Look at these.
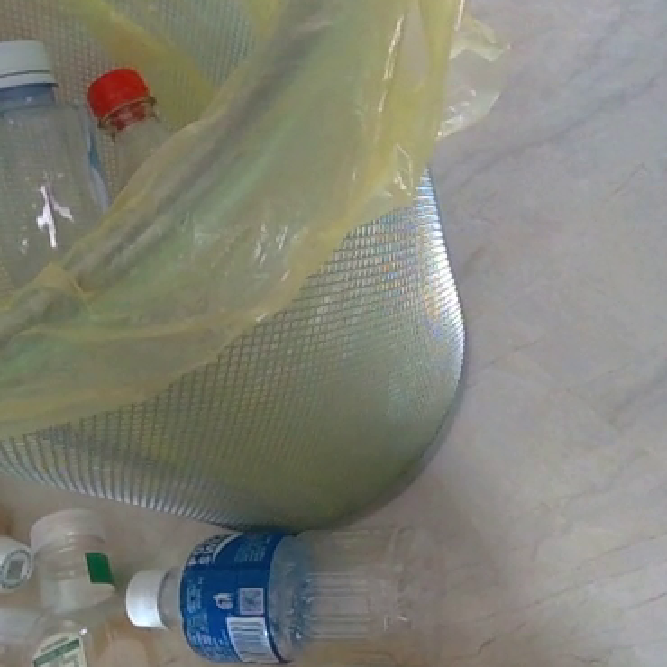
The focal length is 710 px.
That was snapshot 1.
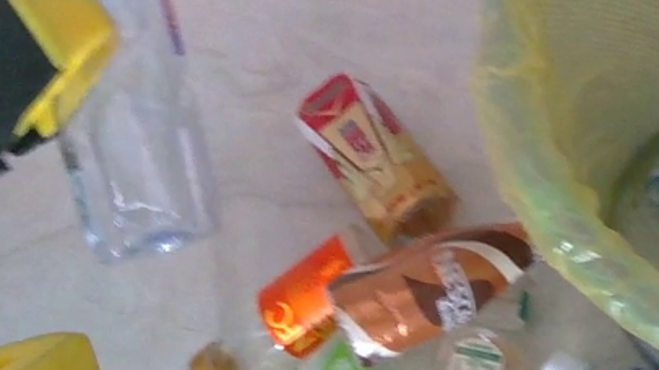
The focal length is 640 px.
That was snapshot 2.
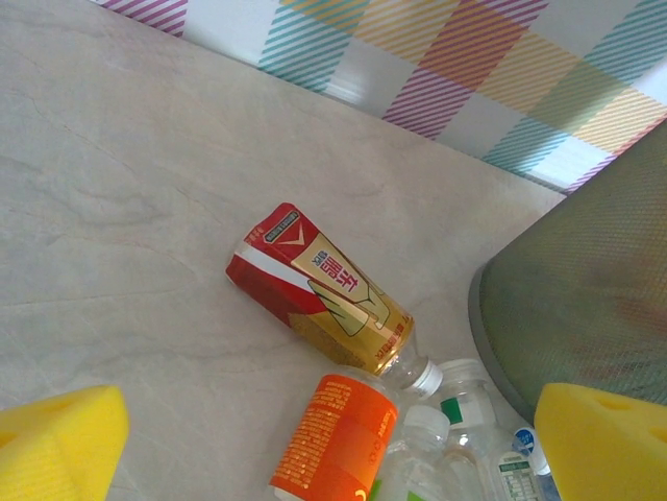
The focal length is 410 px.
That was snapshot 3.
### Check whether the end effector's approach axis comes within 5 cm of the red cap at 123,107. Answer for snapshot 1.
No

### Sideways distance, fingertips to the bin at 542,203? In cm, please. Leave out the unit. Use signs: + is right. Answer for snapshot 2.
3.8

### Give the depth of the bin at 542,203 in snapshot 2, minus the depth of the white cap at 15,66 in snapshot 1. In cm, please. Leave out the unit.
-13.7

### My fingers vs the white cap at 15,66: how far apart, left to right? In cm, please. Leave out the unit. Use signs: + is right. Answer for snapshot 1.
-14.3

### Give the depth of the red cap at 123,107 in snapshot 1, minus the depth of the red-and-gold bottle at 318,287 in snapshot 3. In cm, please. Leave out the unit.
7.4

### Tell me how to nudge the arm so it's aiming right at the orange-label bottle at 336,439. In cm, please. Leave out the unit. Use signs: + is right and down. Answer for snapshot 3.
0.5, 13.3

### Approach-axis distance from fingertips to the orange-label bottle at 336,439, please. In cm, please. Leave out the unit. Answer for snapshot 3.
10.1

